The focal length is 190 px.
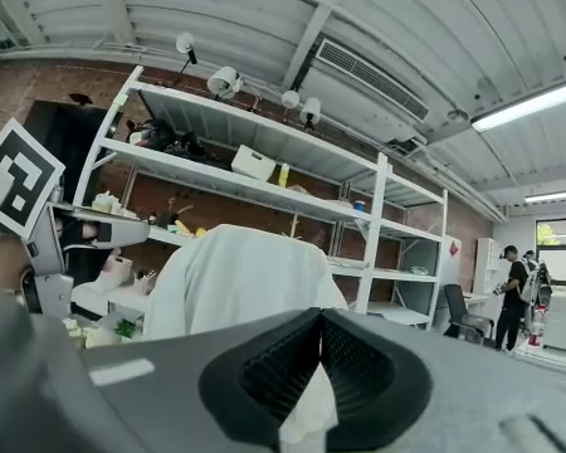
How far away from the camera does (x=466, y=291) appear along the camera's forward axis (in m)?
2.702

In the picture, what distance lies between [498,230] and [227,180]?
19.526ft

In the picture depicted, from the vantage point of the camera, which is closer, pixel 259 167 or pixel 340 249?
pixel 259 167

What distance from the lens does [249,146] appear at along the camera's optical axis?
5.240 feet

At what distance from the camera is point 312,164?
1638 millimetres

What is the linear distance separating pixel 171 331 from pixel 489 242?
4.926 metres

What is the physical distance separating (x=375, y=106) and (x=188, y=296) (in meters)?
1.986

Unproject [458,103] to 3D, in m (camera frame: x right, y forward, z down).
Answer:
(1.530, 1.053, -1.122)

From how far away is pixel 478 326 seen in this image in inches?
41.59

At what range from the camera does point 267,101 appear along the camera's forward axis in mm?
1817

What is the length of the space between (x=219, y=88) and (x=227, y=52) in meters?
0.943

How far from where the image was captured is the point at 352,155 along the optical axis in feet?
4.195

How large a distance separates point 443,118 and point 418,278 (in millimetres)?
1898

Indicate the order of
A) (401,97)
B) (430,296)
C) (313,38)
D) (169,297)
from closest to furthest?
(169,297), (313,38), (401,97), (430,296)

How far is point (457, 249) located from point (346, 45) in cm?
249.9

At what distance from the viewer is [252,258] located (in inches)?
17.11

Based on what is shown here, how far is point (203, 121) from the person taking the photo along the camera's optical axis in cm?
131.8

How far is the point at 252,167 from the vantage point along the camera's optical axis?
1.126 meters

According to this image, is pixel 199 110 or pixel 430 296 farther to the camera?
pixel 430 296

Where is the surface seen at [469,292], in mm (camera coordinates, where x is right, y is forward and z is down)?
(3854, 2733, 1509)

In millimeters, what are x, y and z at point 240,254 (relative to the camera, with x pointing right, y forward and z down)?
(-96, 435, 64)

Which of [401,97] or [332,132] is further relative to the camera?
[332,132]

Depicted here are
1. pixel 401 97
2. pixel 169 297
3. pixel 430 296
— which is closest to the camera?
pixel 169 297
